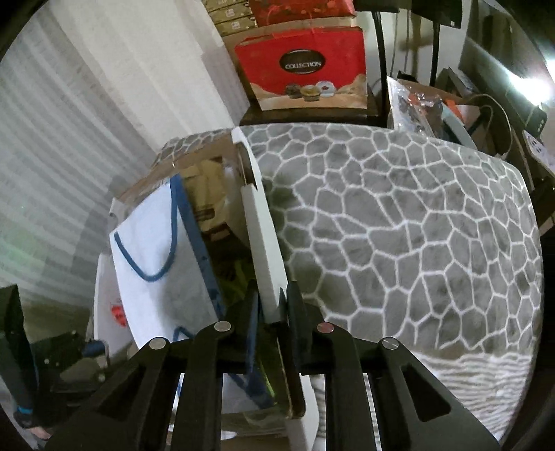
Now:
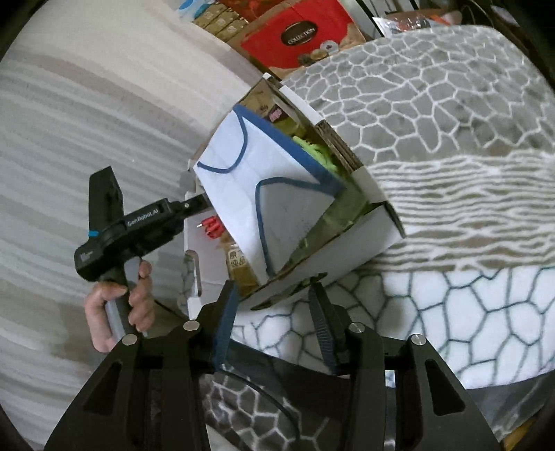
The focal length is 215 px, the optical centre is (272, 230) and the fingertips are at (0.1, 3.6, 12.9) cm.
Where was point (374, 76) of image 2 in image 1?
[369, 193]
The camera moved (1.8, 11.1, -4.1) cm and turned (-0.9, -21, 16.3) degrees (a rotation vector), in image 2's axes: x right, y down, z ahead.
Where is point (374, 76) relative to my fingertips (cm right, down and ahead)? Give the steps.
Same point in image 1: (369, 193)
Lens distortion: too large to triangulate
Depth by eye ≈ 18.4 cm
Right of the camera ≈ 12.0 cm
Down from the camera ≈ -18.2 cm
From the fingertips = (right, down, depth) - fingertips = (12.0, -18.2, 18.4) - (0.1, 3.6, 12.9) = (11.9, -21.8, 5.5) cm
Is that point where the fingertips would close? no
